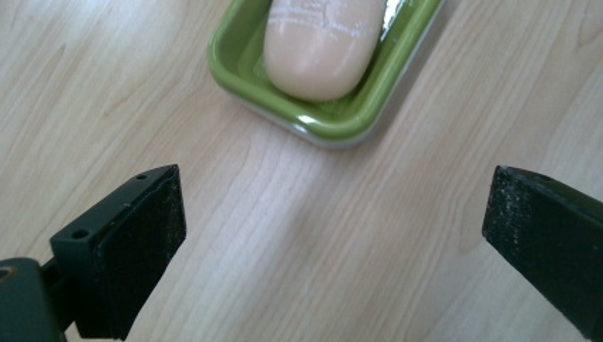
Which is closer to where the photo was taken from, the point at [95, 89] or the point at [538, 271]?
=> The point at [538, 271].
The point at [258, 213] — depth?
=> 7.0 inches.
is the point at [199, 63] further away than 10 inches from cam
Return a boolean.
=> False
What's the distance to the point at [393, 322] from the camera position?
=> 6.3 inches.
